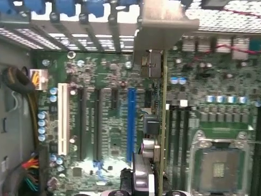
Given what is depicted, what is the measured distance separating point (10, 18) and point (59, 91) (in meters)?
0.110

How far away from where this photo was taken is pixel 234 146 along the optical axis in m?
0.262

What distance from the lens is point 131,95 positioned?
0.847ft

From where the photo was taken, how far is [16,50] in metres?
0.222

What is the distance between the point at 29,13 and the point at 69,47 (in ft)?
0.290

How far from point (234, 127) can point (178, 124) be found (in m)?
0.073

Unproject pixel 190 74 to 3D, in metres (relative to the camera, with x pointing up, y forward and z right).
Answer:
(0.029, 0.260, 0.074)

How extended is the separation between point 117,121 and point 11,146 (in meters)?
0.118

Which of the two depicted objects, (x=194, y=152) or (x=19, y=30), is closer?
(x=19, y=30)

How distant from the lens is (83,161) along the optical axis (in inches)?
10.23

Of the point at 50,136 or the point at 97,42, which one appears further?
the point at 50,136

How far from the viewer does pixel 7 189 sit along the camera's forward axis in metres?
0.193

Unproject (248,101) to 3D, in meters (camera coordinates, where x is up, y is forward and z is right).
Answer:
(-0.004, 0.262, 0.148)

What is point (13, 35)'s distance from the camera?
0.597ft

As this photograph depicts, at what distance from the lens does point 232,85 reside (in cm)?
26.2

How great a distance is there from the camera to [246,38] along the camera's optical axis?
0.754 feet

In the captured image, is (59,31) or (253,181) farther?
(253,181)
